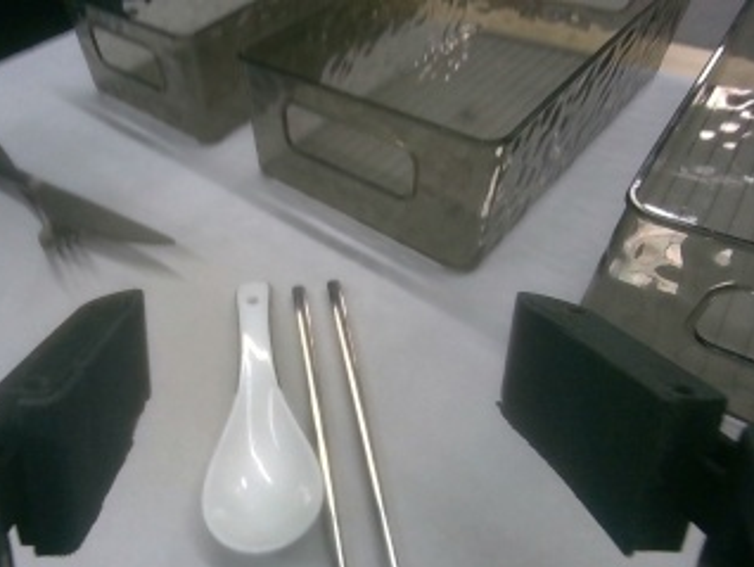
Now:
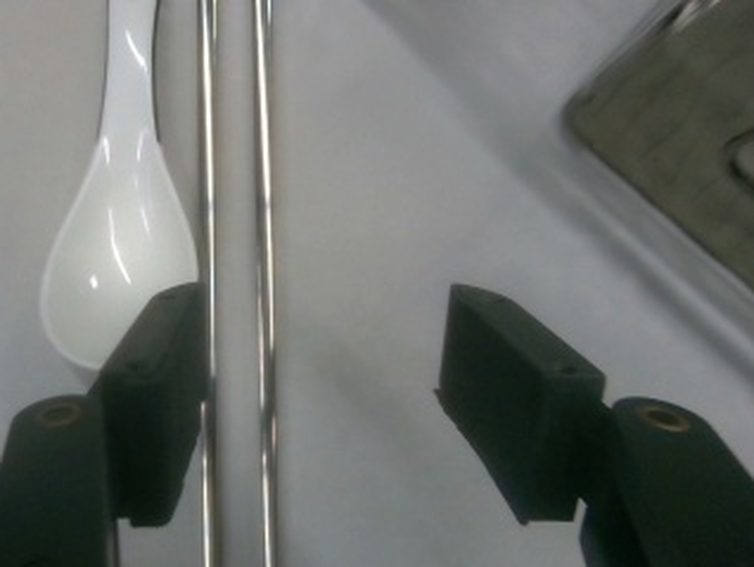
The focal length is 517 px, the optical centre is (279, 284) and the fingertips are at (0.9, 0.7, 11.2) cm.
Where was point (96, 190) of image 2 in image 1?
[237, 424]
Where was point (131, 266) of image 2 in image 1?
[270, 470]
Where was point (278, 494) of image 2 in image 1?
out of view
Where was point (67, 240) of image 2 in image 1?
[219, 458]
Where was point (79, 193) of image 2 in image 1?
[225, 426]
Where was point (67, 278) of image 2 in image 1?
[223, 483]
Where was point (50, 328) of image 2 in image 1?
[211, 523]
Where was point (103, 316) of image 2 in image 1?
[253, 509]
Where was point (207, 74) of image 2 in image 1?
[308, 363]
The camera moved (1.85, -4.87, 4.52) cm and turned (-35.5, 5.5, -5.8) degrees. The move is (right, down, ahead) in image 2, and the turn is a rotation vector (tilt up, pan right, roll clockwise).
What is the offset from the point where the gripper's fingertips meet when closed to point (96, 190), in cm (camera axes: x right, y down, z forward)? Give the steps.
Match in image 1: (237, 424)
Lens distortion: small
Without the rotation = (237, 424) rotated by (35.5, -5.5, 5.8) degrees = (185, 84)
Parallax in y = 84 - 190 = -106 px
Pixels from centre = 84 - 284 = -200 px
Depth = (focal length * move down - pixels from centre * move ahead) / parallax = (517 * (-4.87) - (-200) * 4.52) / (-106) = (-2517.79 - (-904)) / (-106) = -1613.79 / (-106) = 15.2 cm
Right of the camera = (x - centre x) * depth / focal length = (96 - 279) * 15.2 / 517 = -5.4 cm
Down from the camera = (y - centre y) * depth / focal length = (190 - 284) * 15.2 / 517 = -2.8 cm
From the fingertips = (right, down, depth) - fingertips = (-5.4, -2.8, 15.2) - (0.9, 0.7, 11.2) = (-6.3, -3.5, 4.0) cm
Between the fingers? no
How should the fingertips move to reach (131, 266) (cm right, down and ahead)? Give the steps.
Match in image 1: (270, 470)
Lens distortion: small
Without the rotation = (270, 470) rotated by (35.5, -5.5, 5.8) degrees = (217, 134)
Parallax in y = 134 - 266 = -132 px
Pixels from centre = 134 - 284 = -150 px
Depth = (focal length * move down - pixels from centre * move ahead) / parallax = (517 * (-4.87) - (-150) * 4.52) / (-132) = (-2517.79 - (-678)) / (-132) = -1839.79 / (-132) = 13.9 cm
Right of the camera = (x - centre x) * depth / focal length = (131 - 279) * 13.9 / 517 = -4.0 cm
Down from the camera = (y - centre y) * depth / focal length = (266 - 284) * 13.9 / 517 = -0.5 cm
From the fingertips = (right, down, depth) - fingertips = (-4.0, -0.5, 13.9) - (0.9, 0.7, 11.2) = (-4.9, -1.2, 2.7) cm
Between the fingers? no
